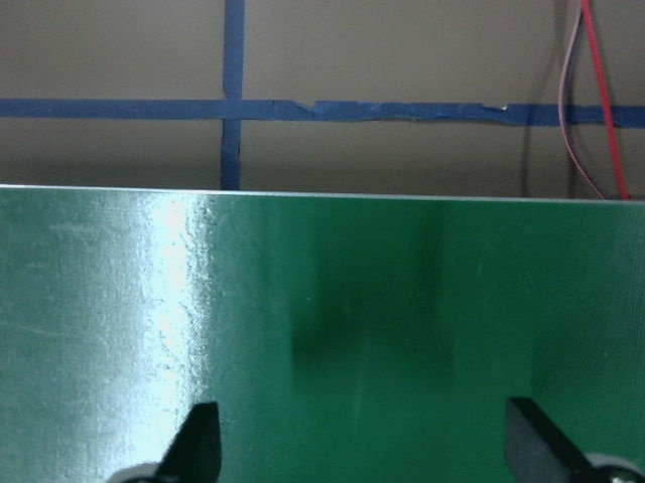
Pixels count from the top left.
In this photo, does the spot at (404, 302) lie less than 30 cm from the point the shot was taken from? yes
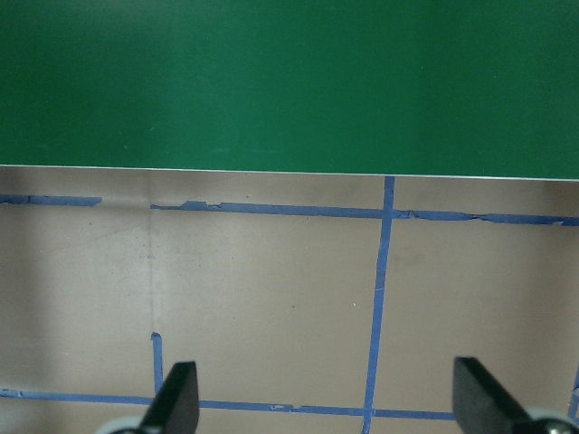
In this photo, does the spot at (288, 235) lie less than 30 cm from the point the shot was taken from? no
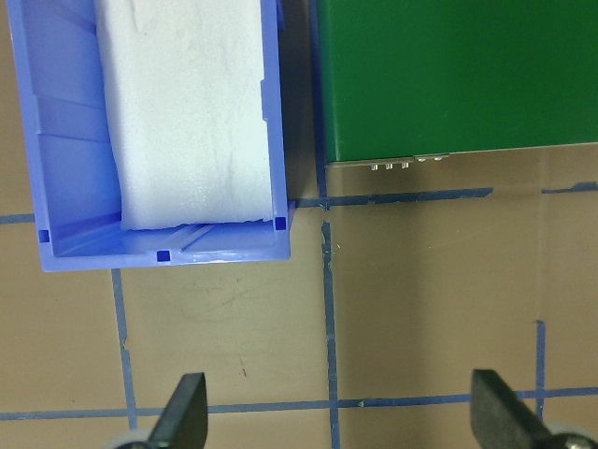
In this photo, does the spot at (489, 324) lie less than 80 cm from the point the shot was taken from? yes
